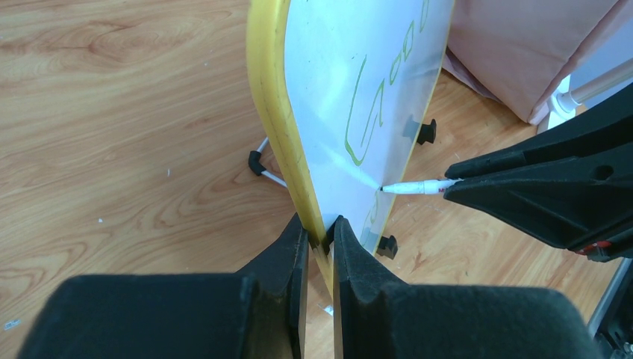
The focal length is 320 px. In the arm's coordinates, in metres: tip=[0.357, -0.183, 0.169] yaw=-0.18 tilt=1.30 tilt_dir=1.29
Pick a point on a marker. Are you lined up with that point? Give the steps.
Marker: at (434, 186)
Going straight down, the gripper lands at: (320, 223)
Offset right in the image: about 0.088 m
Offset up in the image: about 0.042 m
Image right, in the arm's axes = (cos(yaw), sin(yaw)) = (cos(-0.18), sin(-0.18)) = (0.984, -0.179)
Image up, in the arm's axes = (-sin(yaw), cos(yaw)) = (0.179, 0.984)
Move = offset right * image right + offset up * image up = 0.088 * (0.984, -0.179) + 0.042 * (0.179, 0.984) = (0.094, 0.026) m
Goal = tip + move = (0.357, -0.183) + (0.094, 0.026) = (0.451, -0.157) m
Length of the move = sqrt(0.094^2 + 0.026^2) = 0.098 m
Lined up (within 0.02 m)? 0.098 >= 0.02, so no
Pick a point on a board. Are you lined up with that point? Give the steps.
Board: at (345, 56)
Going straight down, the gripper lands at: (320, 223)
Offset right in the image: about -0.014 m (as if seen from straight overhead; perspective puts the point's pixel right of the landing spot)
Offset up in the image: about 0.036 m
Image right, in the arm's axes = (cos(yaw), sin(yaw)) = (cos(-0.18), sin(-0.18)) = (0.984, -0.179)
Image up, in the arm's axes = (-sin(yaw), cos(yaw)) = (0.179, 0.984)
Move = offset right * image right + offset up * image up = -0.014 * (0.984, -0.179) + 0.036 * (0.179, 0.984) = (-0.007, 0.038) m
Goal = tip + move = (0.357, -0.183) + (-0.007, 0.038) = (0.350, -0.145) m
Length of the move = sqrt((-0.007)^2 + 0.038^2) = 0.039 m
Lined up (within 0.02 m)? 0.039 >= 0.02, so no
